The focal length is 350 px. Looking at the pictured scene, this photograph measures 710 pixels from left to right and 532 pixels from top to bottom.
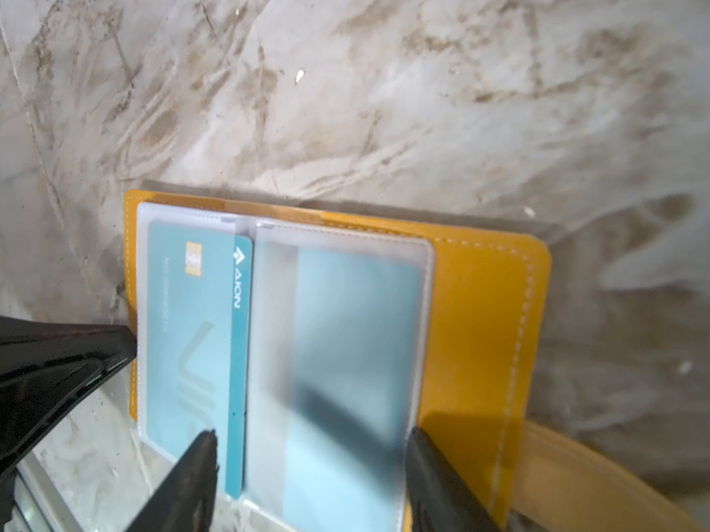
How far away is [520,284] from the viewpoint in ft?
0.277

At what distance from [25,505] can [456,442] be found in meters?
0.334

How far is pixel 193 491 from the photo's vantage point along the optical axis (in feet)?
0.240

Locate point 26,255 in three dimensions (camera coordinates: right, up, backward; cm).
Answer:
(-21.5, 0.6, -20.7)

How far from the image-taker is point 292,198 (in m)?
0.115

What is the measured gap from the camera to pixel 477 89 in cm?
8.9

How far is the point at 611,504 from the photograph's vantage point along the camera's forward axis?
8.5cm

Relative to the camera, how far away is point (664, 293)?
0.080 m

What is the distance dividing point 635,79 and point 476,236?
41mm

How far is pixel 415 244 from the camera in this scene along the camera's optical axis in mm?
90

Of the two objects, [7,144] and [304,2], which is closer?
[304,2]

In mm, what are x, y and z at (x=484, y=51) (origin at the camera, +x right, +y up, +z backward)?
(30, 48, -87)

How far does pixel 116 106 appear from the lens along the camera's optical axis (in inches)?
5.93

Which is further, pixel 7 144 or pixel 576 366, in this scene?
pixel 7 144

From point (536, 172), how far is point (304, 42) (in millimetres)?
76

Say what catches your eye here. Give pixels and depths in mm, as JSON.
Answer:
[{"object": "teal VIP card", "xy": [190, 345], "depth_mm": 125}, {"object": "frosted sleeve", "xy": [332, 345], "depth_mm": 101}]
